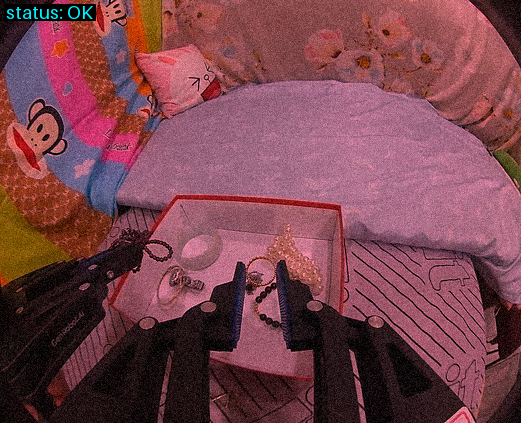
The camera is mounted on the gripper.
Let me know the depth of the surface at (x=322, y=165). 0.328 m
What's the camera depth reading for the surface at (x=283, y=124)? 0.470 m
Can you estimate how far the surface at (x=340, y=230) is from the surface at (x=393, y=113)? 0.614 m
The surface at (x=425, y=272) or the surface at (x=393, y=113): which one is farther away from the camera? the surface at (x=393, y=113)
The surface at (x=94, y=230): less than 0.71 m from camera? yes
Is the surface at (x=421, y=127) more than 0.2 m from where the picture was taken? yes
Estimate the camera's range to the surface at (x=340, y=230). 0.198 m
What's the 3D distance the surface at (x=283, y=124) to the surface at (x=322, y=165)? 0.211 m
